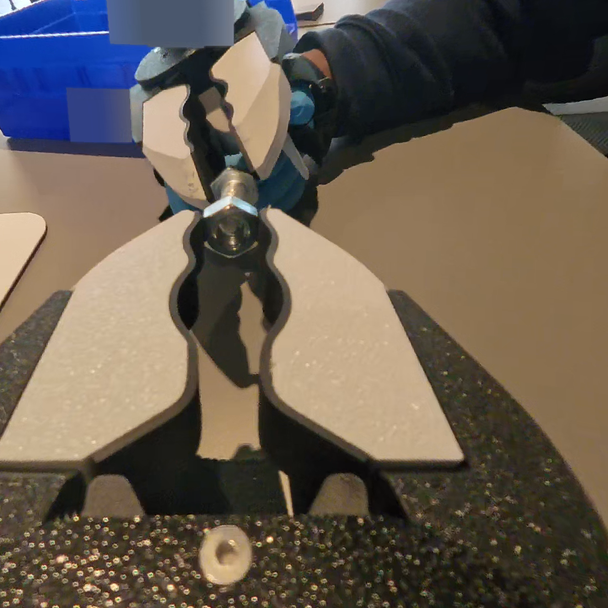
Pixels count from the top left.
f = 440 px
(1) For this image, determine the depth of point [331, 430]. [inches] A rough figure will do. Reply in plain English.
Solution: It's about 3 inches away.
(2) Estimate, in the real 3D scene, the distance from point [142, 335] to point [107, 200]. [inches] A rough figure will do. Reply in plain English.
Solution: 12 inches
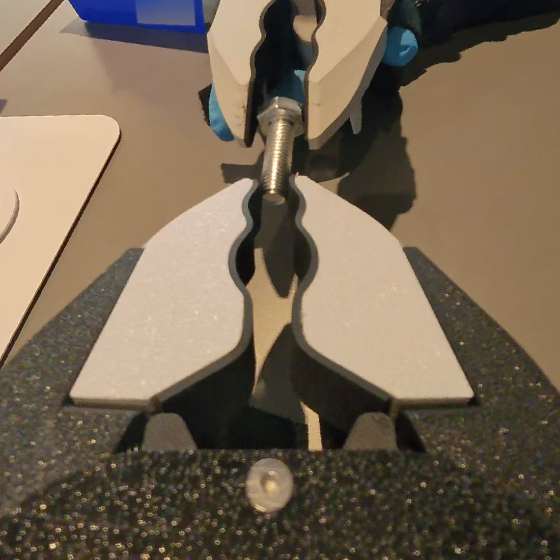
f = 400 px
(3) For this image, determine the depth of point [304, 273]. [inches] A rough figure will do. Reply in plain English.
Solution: It's about 4 inches away.
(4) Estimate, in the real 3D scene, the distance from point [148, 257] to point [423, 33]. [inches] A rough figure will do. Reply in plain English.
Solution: 11 inches
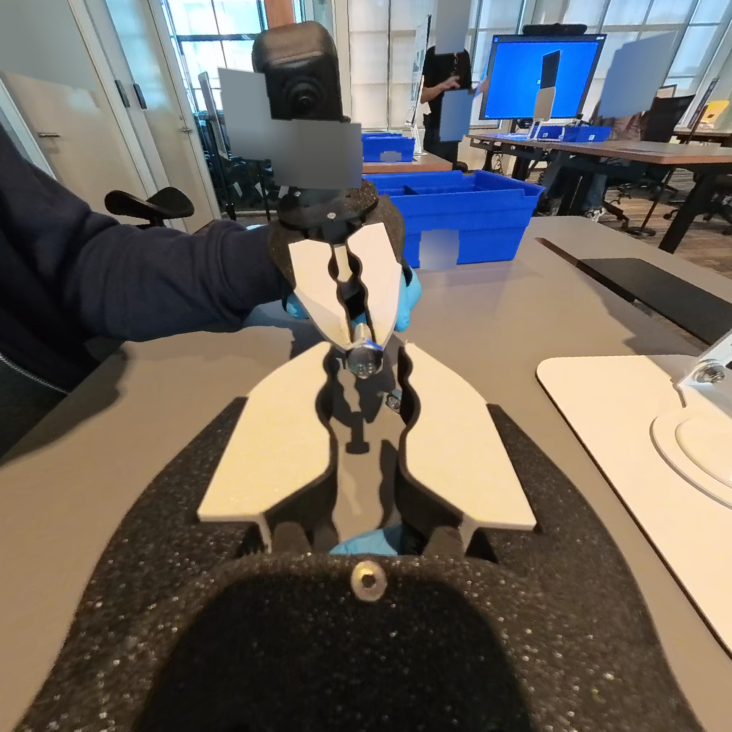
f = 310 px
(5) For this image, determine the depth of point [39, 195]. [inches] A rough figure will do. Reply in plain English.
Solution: It's about 11 inches away.
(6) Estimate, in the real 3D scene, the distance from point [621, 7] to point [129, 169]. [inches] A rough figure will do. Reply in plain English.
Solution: 285 inches
